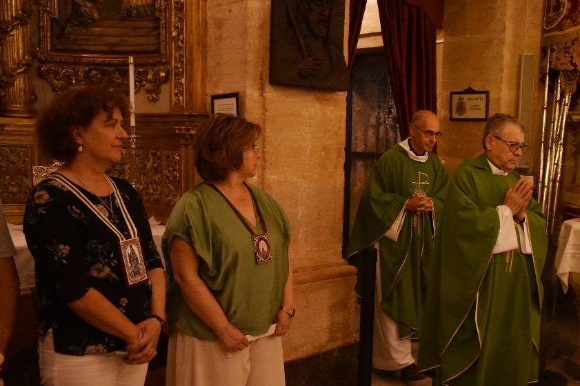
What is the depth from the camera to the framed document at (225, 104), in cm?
328.1
